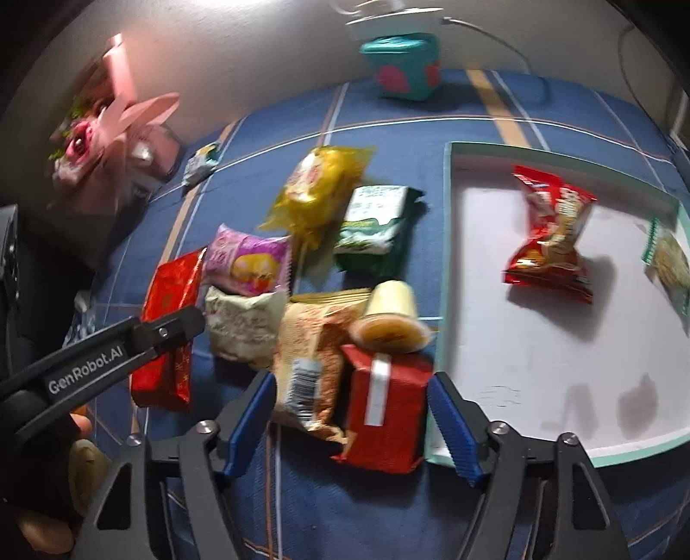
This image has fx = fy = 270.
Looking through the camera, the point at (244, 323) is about 18.3 cm away.
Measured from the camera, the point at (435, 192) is 20.2 cm away.
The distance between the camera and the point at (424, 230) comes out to 19.5 cm.
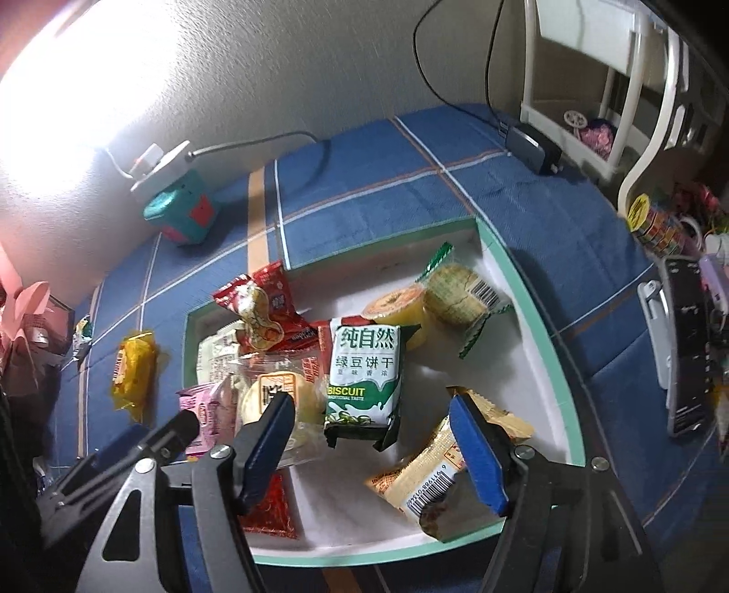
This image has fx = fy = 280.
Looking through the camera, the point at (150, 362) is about 25.2 cm away.
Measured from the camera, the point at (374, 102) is 33.5 cm away.
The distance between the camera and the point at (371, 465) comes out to 18.3 cm.
